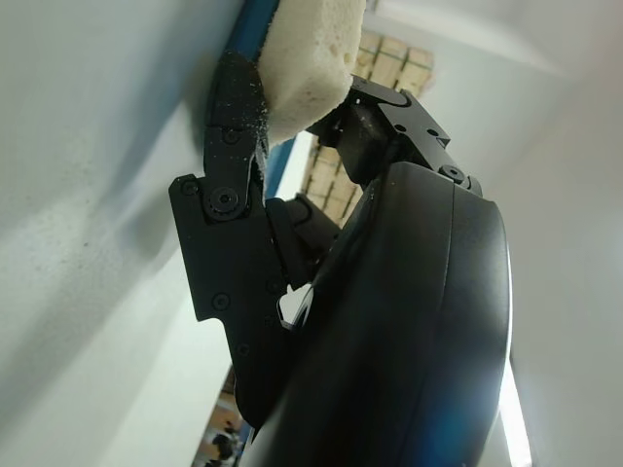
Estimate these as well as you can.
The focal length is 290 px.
> What is the depth value of the spot at (408, 353), in cm? Round it.
5 cm
> Depth reading at the spot at (238, 287), in cm? Round it.
7 cm
> What's the distance to the spot at (269, 317) from the camera position, in cm? Round it.
7 cm
> How much is the distance from the spot at (408, 353) to the spot at (235, 234), in cm? Round it.
5 cm
